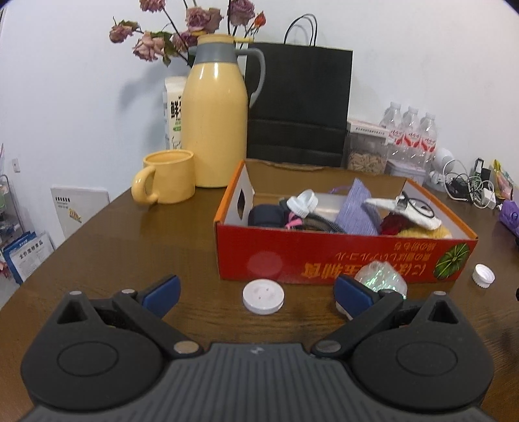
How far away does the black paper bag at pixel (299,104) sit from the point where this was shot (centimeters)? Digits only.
53
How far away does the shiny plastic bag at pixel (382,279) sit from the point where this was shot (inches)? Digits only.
7
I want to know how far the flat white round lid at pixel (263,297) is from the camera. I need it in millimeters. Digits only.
225
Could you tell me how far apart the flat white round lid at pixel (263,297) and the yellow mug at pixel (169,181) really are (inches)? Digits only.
11
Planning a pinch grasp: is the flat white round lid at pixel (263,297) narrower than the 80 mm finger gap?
yes
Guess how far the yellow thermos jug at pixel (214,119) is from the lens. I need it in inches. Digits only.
17
